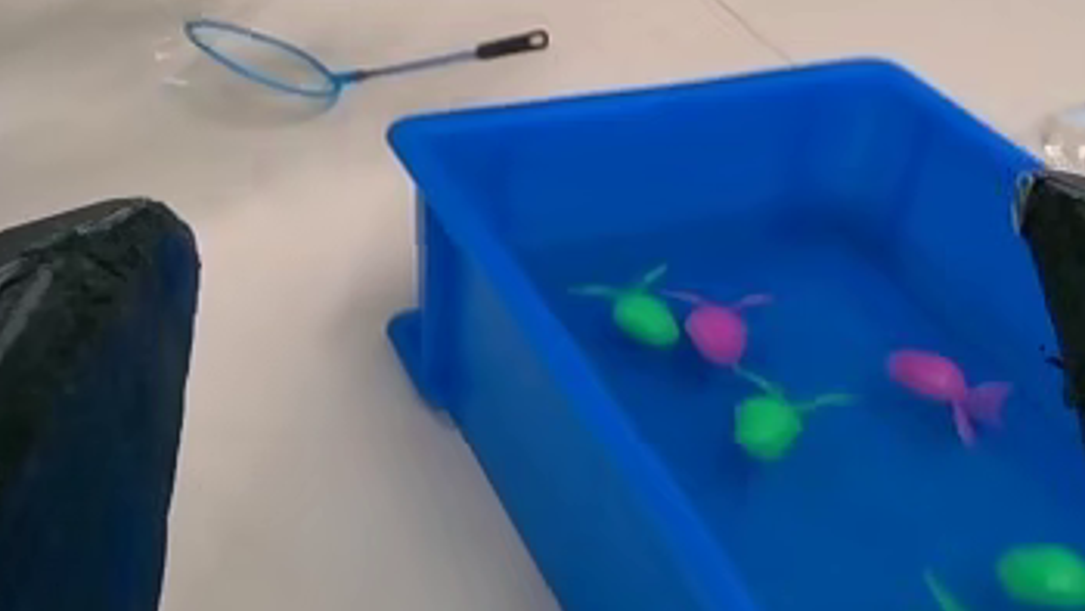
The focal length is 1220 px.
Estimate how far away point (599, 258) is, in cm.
37.7
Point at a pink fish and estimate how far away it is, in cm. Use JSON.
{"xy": [925, 373], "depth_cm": 37.8}
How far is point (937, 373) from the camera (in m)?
0.38
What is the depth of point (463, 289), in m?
0.33
